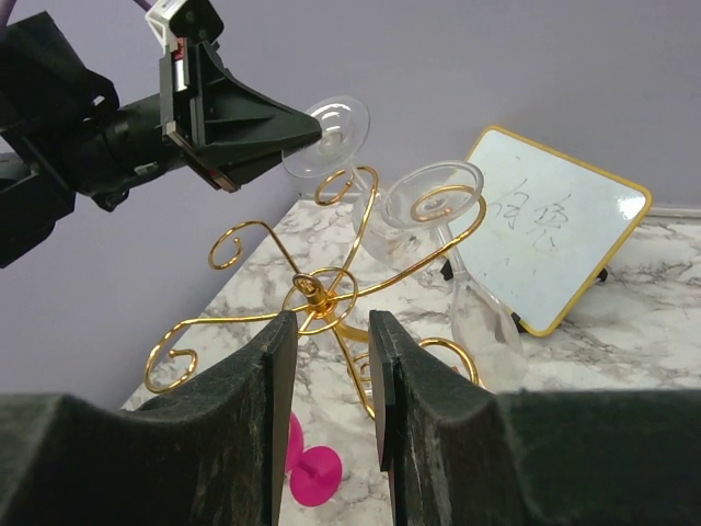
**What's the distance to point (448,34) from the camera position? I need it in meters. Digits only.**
0.610

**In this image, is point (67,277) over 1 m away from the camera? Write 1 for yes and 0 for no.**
0

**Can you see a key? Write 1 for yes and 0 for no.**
0

